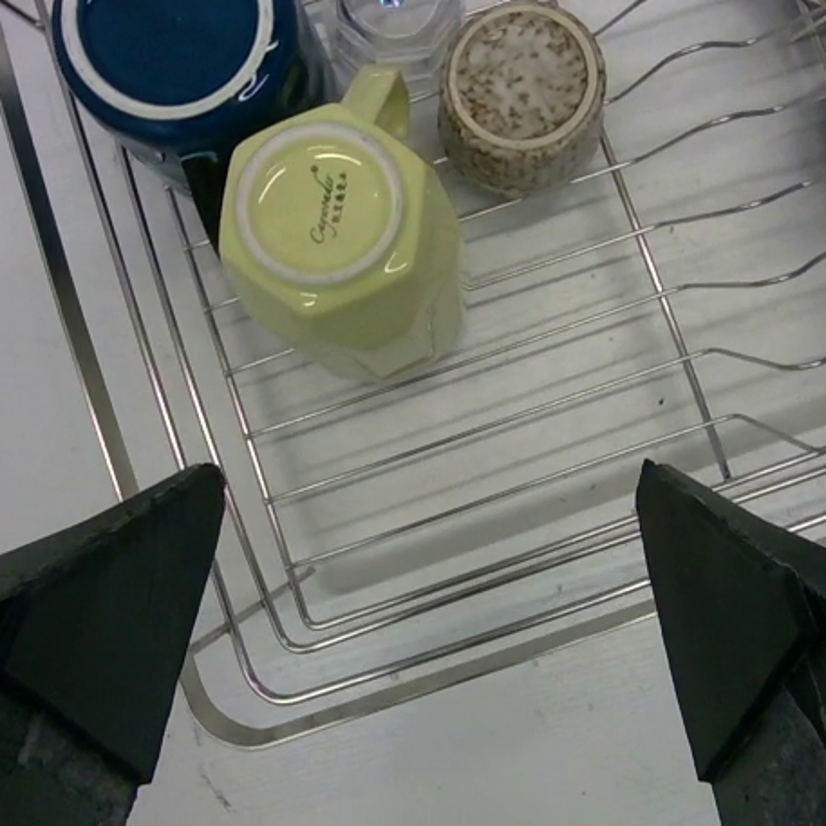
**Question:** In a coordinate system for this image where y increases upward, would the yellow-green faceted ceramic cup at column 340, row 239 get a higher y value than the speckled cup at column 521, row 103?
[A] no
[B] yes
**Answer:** [A] no

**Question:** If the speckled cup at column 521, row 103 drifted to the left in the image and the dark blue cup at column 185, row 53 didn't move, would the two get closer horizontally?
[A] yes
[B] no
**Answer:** [A] yes

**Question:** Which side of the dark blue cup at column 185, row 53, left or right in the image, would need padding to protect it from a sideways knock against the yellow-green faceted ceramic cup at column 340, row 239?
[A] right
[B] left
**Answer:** [A] right

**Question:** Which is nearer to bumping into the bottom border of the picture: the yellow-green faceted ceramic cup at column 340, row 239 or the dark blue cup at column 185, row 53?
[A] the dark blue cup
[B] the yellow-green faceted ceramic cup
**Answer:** [B] the yellow-green faceted ceramic cup

